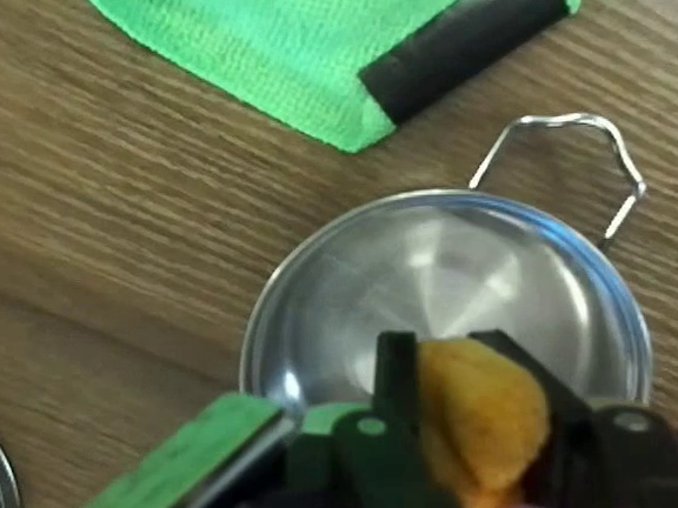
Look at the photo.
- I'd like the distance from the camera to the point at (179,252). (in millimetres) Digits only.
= 243
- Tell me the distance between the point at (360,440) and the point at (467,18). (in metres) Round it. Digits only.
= 0.12
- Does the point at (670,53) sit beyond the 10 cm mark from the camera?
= Yes
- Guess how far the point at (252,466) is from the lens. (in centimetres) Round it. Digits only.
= 12
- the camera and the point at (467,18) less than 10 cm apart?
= No
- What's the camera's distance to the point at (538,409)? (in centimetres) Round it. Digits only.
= 14
